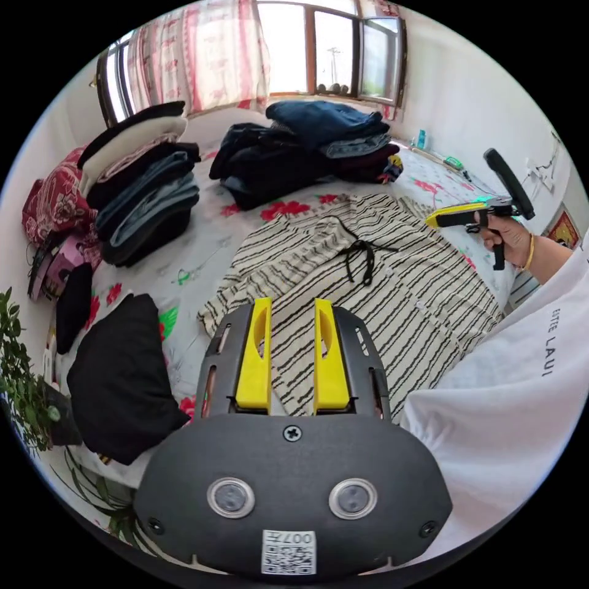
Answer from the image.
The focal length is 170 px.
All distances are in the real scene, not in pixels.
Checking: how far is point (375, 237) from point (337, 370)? It's about 16.3 in.
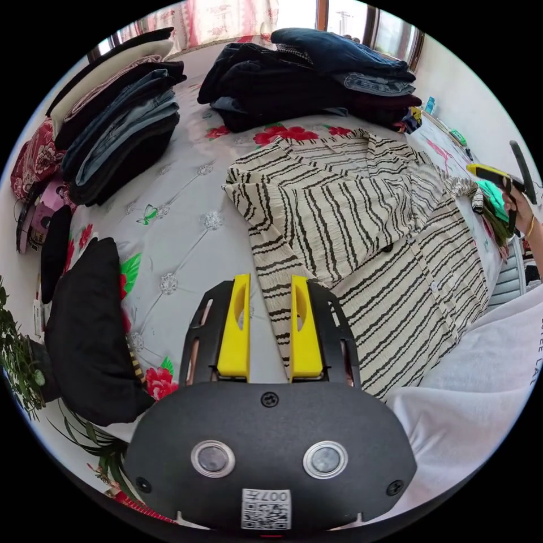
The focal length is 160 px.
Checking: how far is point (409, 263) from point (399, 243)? It's about 1.6 in.
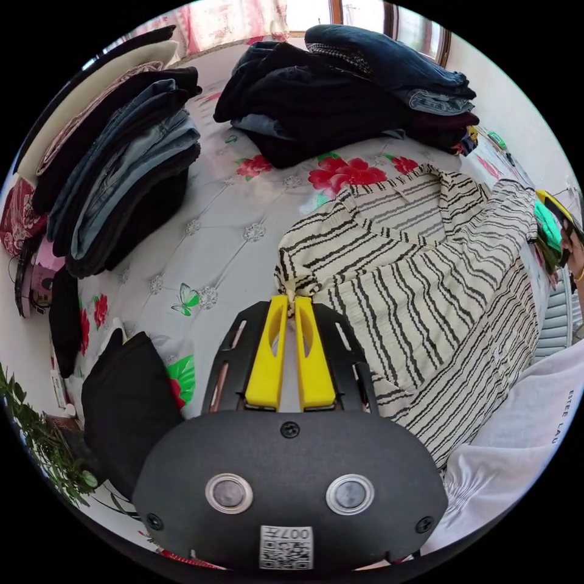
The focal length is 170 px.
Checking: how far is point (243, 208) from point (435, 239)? It's about 13.2 in.
